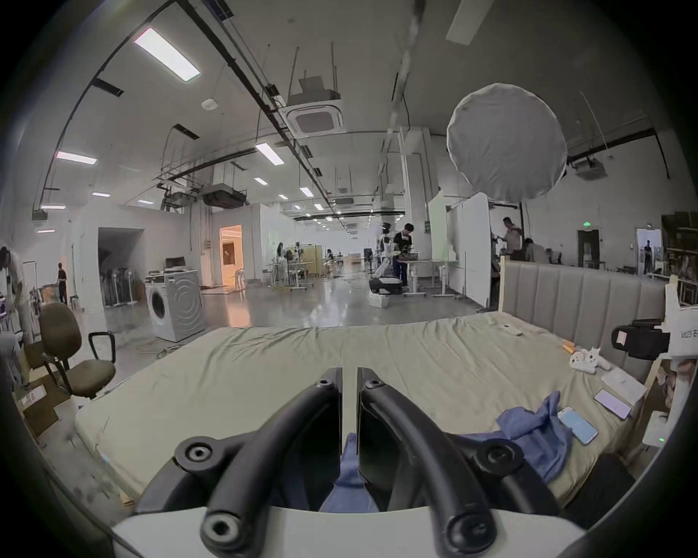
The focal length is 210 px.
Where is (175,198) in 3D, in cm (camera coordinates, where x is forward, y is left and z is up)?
(507.7, 598.8, 279.7)

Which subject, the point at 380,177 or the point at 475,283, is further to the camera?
the point at 380,177

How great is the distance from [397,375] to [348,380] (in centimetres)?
17.4

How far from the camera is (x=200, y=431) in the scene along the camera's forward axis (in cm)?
35.6

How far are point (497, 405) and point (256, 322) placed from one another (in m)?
3.17

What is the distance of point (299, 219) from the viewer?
7.64 m

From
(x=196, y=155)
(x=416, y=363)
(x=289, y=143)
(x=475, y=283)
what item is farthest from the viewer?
(x=196, y=155)

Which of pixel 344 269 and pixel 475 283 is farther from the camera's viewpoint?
pixel 344 269

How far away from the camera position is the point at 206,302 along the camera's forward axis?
4471 millimetres

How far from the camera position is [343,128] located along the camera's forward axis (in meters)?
3.15

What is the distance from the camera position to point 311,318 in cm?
311.3

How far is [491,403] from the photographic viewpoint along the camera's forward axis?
1.414 feet

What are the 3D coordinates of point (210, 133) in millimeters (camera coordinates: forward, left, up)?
(4432, 4361, 4583)

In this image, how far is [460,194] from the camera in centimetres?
617.0

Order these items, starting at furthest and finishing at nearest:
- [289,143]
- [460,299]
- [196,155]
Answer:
[196,155], [289,143], [460,299]

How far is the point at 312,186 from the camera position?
7.54 metres

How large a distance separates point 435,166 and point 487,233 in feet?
14.61

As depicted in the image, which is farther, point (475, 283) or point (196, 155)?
point (196, 155)

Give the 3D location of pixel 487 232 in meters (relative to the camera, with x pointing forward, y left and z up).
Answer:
(2.490, -1.969, 0.680)

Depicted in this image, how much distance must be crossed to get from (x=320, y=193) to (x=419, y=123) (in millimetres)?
4513

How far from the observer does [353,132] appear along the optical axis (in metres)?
5.71

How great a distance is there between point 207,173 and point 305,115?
5.74 metres

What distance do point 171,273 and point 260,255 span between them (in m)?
5.06
